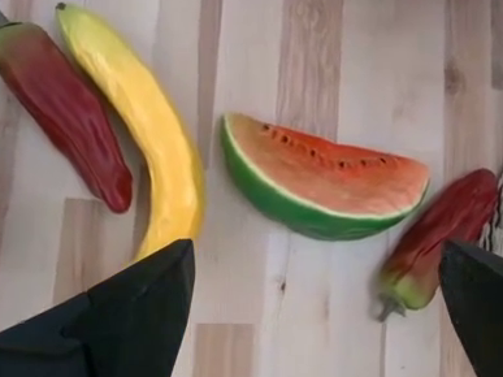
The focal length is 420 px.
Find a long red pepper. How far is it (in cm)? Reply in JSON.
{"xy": [55, 105], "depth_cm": 24.5}
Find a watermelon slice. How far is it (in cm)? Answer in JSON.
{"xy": [320, 176], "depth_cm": 26.8}
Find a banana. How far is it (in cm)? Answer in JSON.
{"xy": [138, 120], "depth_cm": 24.8}
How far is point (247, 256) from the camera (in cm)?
28.3
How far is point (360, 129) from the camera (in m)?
0.31
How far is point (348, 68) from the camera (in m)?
0.32
